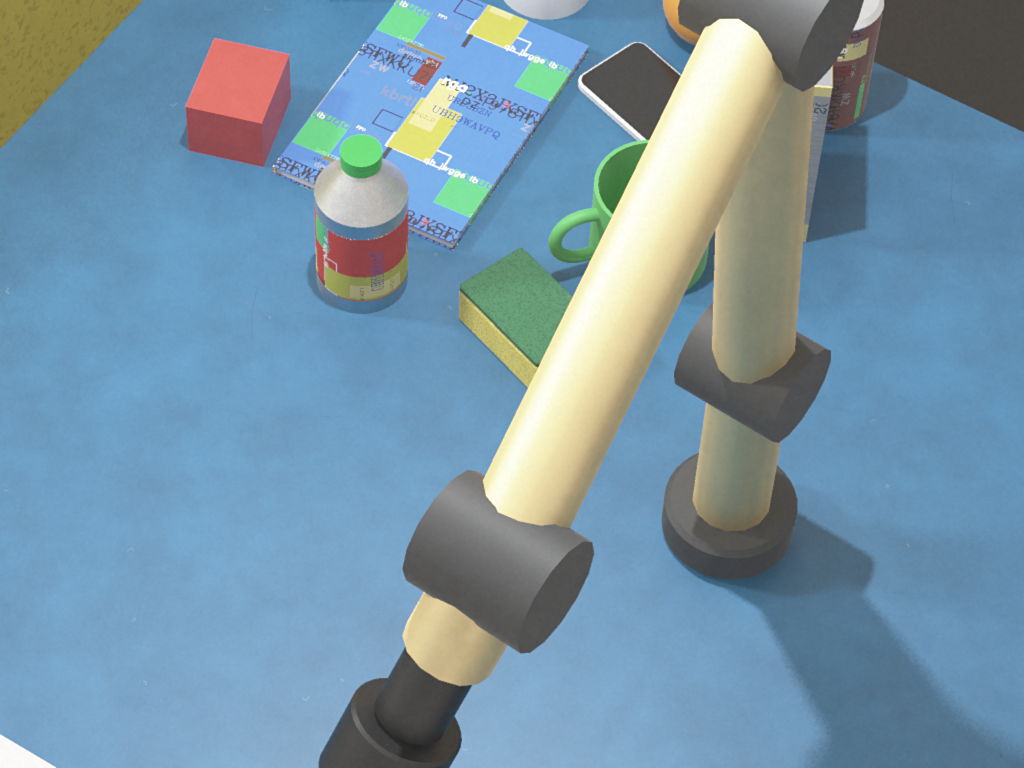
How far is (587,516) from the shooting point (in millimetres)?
2223

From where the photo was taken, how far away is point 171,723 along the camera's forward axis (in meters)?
2.11

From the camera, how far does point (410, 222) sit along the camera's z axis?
2362 millimetres

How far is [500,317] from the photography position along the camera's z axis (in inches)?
89.55

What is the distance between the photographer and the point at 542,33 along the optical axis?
247.9 cm

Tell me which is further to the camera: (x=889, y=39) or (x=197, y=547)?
(x=889, y=39)

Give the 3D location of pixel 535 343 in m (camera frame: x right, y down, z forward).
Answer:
(0.017, -0.029, 2.262)

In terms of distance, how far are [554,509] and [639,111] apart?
31.64 inches

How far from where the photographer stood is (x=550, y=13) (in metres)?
2.50

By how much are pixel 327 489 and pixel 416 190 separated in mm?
274

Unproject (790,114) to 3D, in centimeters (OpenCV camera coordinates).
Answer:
(15.7, -15.2, 178.1)

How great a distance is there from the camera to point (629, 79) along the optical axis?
96.68 inches

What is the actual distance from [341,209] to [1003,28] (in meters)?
1.44

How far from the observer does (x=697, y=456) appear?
2.21m

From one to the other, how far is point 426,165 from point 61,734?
21.55 inches

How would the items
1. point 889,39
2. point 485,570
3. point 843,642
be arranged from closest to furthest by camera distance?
point 485,570
point 843,642
point 889,39

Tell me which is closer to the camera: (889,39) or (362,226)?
(362,226)
